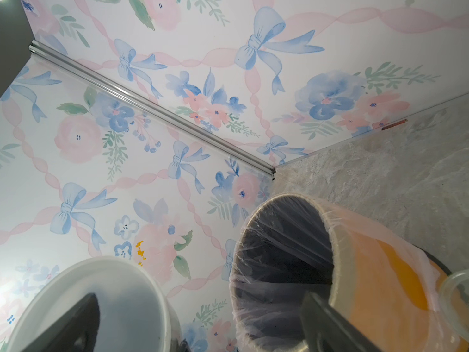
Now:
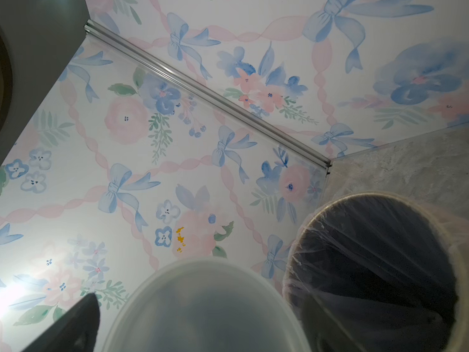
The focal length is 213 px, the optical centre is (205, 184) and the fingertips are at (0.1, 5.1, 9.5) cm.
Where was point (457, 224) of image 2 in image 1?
[335, 212]
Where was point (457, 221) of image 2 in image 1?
[336, 210]
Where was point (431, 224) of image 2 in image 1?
[320, 214]
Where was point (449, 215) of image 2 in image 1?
[333, 206]
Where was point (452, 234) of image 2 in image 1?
[330, 219]
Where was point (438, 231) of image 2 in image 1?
[323, 218]
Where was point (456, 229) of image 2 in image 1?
[333, 216]
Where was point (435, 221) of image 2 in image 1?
[322, 212]
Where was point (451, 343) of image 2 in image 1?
[330, 300]
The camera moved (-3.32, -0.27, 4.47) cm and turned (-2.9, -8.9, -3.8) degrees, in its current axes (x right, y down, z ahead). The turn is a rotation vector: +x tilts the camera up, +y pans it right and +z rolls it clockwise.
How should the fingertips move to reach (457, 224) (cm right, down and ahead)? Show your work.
In image 1: (335, 212)
Lens distortion: small
Corrected for the turn = (335, 212) rotated by (2.9, 8.9, 3.8) degrees = (382, 214)
Parallax in x = 382 - 457 = -75 px
Pixels from centre = 382 - 205 = 177 px
Depth = (focal length × move right - pixels from centre × move ahead) / parallax = (213 × (-3.32) - 177 × 4.47) / (-75) = (-707.16 - 791.19) / (-75) = -1498.35 / (-75) = 20.0 cm
Right of the camera ≈ 23.8 cm
Down from the camera ≈ 3.5 cm
From the fingertips = (right, down, depth) - fingertips = (23.8, 3.5, 20.0) - (0.1, 5.1, 9.5) = (23.7, -1.6, 10.5) cm
Between the fingers? no
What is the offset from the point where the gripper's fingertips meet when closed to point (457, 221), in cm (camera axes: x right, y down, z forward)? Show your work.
In image 1: (336, 210)
Lens distortion: small
Corrected for the turn = (336, 210) rotated by (2.9, 8.9, 3.8) degrees = (384, 212)
Parallax in x = 384 - 457 = -73 px
Pixels from centre = 384 - 205 = 179 px
Depth = (focal length × move right - pixels from centre × move ahead) / parallax = (213 × (-3.32) - 179 × 4.47) / (-73) = (-707.16 - 800.13) / (-73) = -1507.29 / (-73) = 20.6 cm
Right of the camera ≈ 24.5 cm
Down from the camera ≈ 3.4 cm
From the fingertips = (right, down, depth) - fingertips = (24.5, 3.4, 20.6) - (0.1, 5.1, 9.5) = (24.4, -1.7, 11.1) cm
Between the fingers? no
